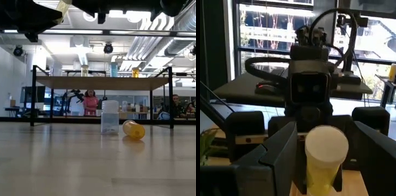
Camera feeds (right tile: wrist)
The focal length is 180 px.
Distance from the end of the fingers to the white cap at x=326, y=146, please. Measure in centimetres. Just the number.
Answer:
1.2
